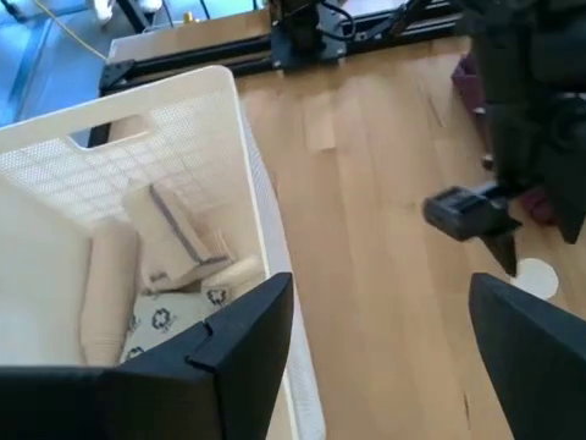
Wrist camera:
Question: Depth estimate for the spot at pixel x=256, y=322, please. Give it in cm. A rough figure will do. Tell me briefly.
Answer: Roughly 8 cm.

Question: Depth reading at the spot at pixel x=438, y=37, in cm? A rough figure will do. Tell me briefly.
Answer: The camera is 67 cm from the spot at pixel x=438, y=37.

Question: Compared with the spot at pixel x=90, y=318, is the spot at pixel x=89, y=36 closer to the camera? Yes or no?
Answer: no

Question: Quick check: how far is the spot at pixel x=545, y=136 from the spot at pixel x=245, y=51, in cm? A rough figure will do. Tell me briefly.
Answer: The distance is about 59 cm.

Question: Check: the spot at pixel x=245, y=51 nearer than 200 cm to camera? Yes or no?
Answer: yes

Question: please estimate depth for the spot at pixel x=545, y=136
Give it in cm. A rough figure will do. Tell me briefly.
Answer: Maybe 27 cm.

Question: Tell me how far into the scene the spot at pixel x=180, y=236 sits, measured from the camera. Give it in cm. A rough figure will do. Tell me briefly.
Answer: That's 48 cm.

